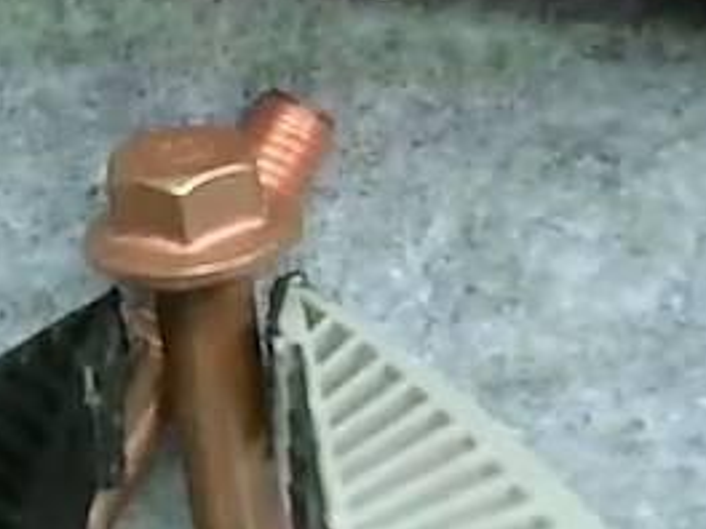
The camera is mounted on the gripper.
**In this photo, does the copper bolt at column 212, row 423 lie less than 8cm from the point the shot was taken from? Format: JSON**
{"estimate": false}

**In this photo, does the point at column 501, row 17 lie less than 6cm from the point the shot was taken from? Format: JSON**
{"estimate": false}

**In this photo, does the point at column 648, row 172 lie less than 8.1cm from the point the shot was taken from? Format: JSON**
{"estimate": false}

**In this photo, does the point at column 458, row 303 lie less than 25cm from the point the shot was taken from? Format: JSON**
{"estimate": true}

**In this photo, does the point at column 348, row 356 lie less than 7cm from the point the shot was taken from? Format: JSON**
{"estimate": false}

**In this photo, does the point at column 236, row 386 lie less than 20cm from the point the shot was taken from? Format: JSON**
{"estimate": true}

